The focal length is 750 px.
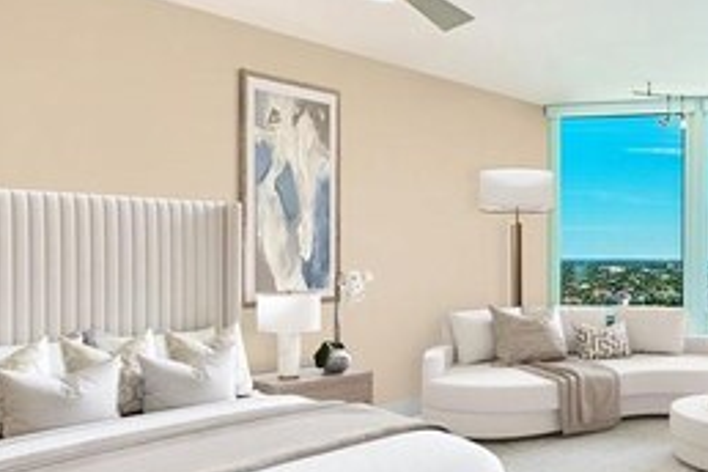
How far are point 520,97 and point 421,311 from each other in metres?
2.30

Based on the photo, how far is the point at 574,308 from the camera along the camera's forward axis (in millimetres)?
6240

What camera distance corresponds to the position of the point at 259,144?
499 cm

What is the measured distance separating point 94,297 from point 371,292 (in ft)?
6.83

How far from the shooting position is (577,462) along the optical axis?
447cm

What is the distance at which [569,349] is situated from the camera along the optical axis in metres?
5.98

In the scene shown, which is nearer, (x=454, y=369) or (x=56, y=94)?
(x=56, y=94)

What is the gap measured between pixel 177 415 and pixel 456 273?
11.2 feet

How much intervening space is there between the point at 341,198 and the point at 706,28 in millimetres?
2713

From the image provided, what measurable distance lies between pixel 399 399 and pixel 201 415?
2.70 meters

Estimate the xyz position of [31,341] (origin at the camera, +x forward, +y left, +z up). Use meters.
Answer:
(3.91, 1.47, -0.51)

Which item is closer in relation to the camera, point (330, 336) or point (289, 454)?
point (289, 454)

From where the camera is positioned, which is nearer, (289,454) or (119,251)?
(289,454)

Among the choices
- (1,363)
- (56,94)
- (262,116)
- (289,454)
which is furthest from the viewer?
(262,116)

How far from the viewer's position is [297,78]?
521 cm

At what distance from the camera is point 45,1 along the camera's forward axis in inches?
164

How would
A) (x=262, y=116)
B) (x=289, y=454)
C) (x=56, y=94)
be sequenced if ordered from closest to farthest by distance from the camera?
(x=289, y=454), (x=56, y=94), (x=262, y=116)

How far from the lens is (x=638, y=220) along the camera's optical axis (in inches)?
274

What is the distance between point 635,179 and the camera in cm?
700

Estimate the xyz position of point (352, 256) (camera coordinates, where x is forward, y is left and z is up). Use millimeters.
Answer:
(5531, -40, -153)

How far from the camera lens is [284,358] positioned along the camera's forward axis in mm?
4625

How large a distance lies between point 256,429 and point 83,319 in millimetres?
1449

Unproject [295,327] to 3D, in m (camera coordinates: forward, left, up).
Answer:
(4.52, 0.30, -0.54)
